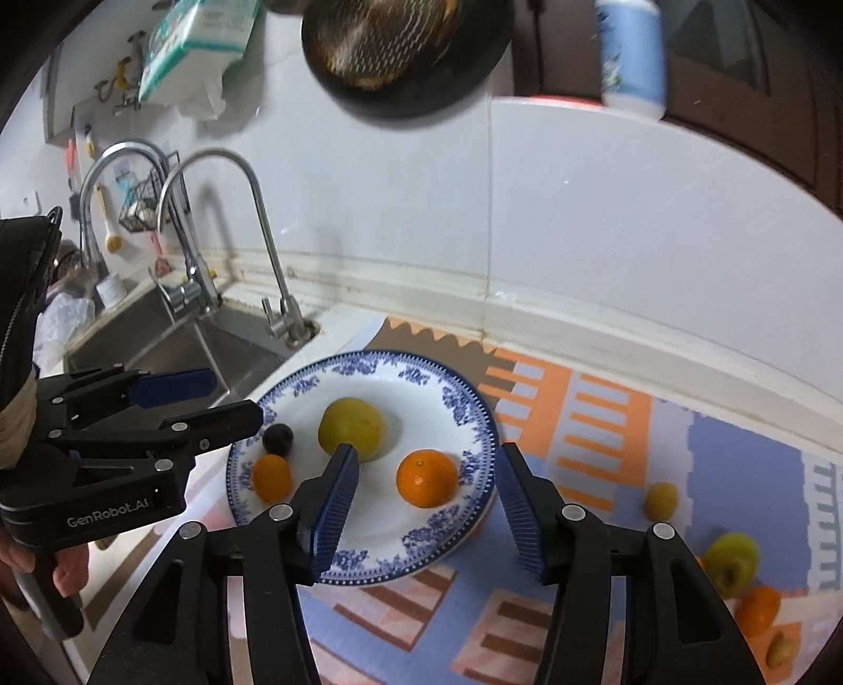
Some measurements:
Can the hand, opened 2 cm, get around the small orange at x=425, y=479?
no

i need the depth for the blue-patterned white plate at x=428, y=405
Measure in cm. Reply in plain English.
The depth is 27.0 cm.

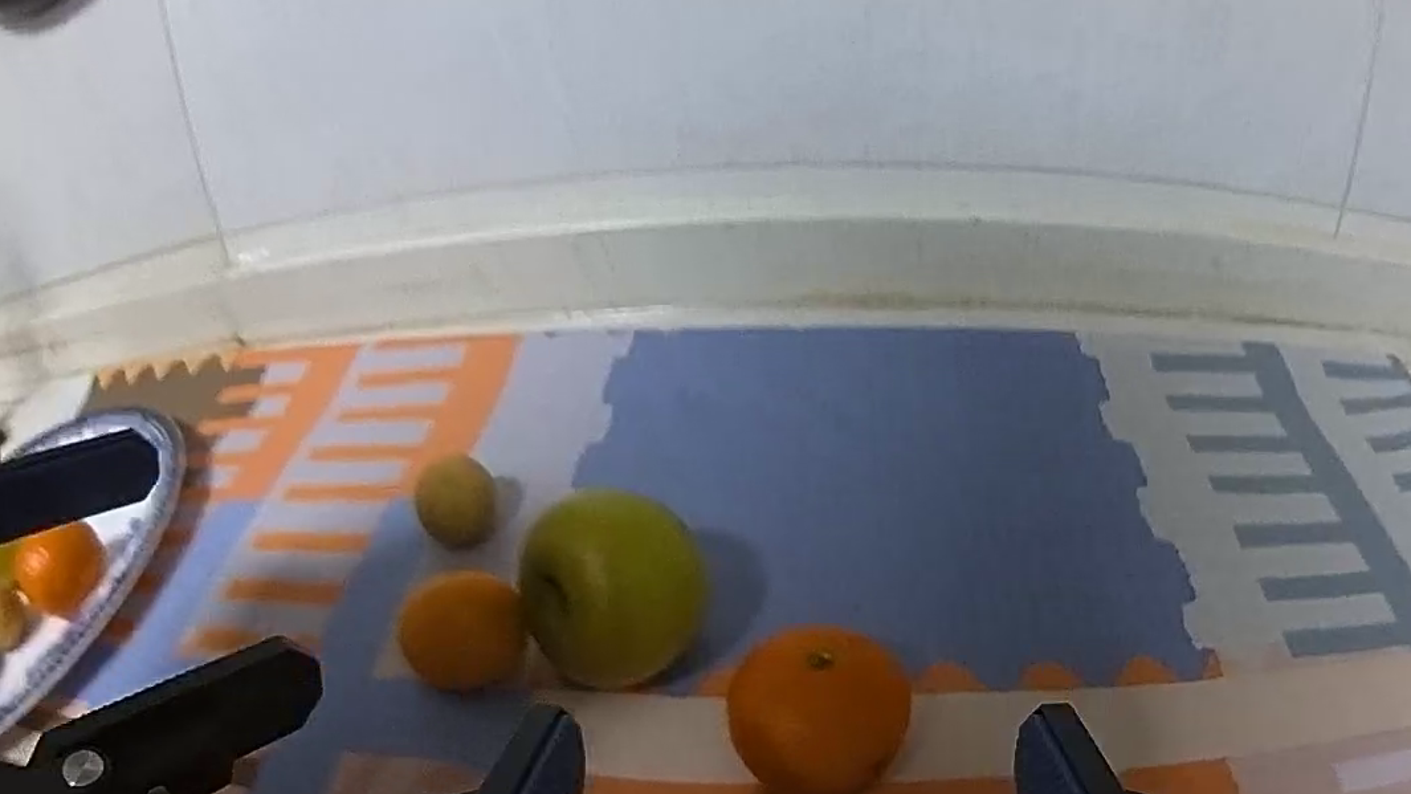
Can the hand, opened 9 cm, get around the green apple at x=614, y=574?
yes

i need the depth for the small yellow fruit at x=459, y=501
Measure in cm. Reply in plain English.
The depth is 23.7 cm.

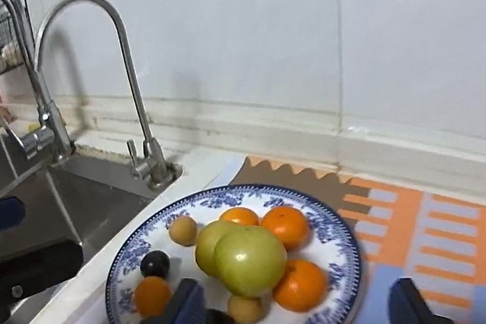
i need the depth for the green apple at x=251, y=258
Measure in cm. Reply in plain English.
The depth is 21.8 cm.

